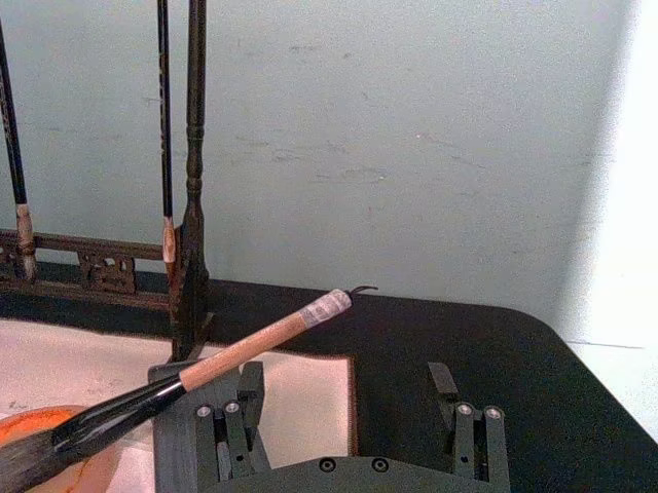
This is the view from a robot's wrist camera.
Operator: The spot at (631,33) or the spot at (543,292), farther from camera?
Robot: the spot at (543,292)
Operator: camera distance: the spot at (572,255) less than the spot at (132,435)?
Robot: no
Operator: Need depth of the spot at (176,478) from the camera. Give it in m. No need to be exact.
Robot: 0.22 m
Operator: Give the 3D distance separating the spot at (176,478) and the spot at (572,255). Give it in m. No need to be exact.
Robot: 0.50 m
Operator: What distance separates the spot at (465,324) from the camera in m? No need to be exact.
Robot: 0.47 m
Operator: i need the depth for the spot at (113,478)
Give it in m. No need to be exact.
Robot: 0.25 m
